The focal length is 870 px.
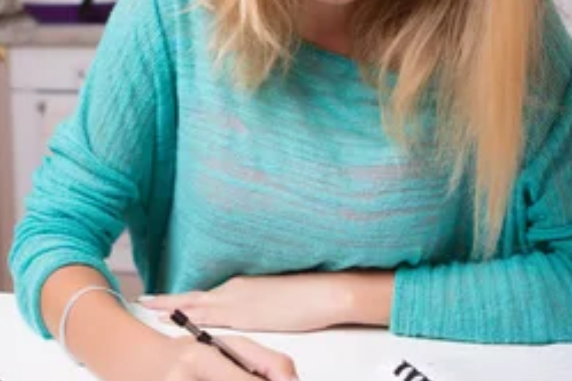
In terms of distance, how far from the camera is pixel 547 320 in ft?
2.65

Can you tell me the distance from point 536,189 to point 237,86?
1.02 ft

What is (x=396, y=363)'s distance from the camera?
722mm

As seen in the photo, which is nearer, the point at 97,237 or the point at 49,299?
the point at 49,299

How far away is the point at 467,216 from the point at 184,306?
33 cm

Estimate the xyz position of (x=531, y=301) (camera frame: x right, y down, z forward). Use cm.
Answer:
(21, 9, 82)

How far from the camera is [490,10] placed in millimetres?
861

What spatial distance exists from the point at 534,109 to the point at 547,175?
66 mm

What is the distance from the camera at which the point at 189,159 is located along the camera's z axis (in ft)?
3.11

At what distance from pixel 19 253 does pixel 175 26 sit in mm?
293

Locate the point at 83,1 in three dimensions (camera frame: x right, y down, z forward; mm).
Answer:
(-584, -548, 2447)

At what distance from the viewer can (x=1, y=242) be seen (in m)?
2.45

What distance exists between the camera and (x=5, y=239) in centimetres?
246

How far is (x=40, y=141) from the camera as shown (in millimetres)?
2352

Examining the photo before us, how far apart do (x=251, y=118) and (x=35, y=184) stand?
243 millimetres

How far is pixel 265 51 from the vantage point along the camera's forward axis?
0.89 meters

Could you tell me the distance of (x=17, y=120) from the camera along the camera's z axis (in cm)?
235

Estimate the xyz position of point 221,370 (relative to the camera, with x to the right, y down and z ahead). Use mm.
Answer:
(-44, 118, 594)

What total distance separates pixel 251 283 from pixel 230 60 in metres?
0.23

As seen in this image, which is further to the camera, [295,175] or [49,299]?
[295,175]
